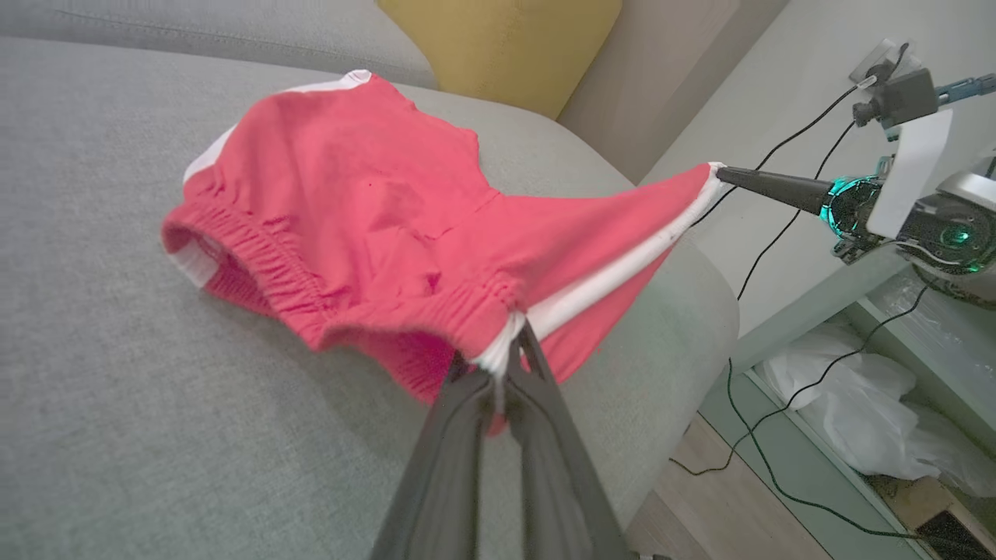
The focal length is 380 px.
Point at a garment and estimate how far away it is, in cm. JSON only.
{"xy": [373, 225], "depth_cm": 22.1}
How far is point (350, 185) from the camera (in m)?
0.242
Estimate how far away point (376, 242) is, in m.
0.209
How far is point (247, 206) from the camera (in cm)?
17.0
